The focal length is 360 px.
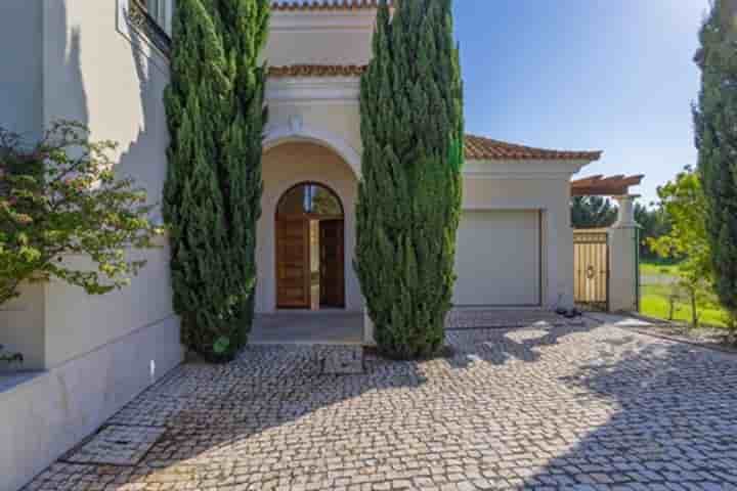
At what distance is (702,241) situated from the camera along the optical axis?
324 inches

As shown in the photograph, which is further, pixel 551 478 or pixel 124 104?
pixel 124 104

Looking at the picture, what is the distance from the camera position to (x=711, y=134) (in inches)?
288

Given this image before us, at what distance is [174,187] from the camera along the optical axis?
6.15 m

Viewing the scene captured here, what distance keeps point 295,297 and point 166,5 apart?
7490 mm

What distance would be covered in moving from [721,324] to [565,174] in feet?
17.9

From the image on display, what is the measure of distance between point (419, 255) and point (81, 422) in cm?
519

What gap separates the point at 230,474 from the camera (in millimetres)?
3496

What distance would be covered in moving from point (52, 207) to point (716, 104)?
1097 cm

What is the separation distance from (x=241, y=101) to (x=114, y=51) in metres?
1.94

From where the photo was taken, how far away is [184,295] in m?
6.30

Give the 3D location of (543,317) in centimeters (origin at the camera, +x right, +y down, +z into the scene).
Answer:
(471, 195, 978)

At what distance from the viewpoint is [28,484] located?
133 inches

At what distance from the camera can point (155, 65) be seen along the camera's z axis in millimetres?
6043

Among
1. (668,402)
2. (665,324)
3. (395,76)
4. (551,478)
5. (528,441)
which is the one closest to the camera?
(551,478)

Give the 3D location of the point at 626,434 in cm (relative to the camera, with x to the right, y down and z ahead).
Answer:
(289, 211, 406)

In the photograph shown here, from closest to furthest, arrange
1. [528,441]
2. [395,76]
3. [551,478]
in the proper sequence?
[551,478]
[528,441]
[395,76]

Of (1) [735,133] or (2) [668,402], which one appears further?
(1) [735,133]

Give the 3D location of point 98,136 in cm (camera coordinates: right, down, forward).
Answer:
(-349, -141, 469)

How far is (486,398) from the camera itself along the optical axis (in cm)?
507

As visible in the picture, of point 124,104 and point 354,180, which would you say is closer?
point 124,104

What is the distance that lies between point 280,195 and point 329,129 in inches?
153

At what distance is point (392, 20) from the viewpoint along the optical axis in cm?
666
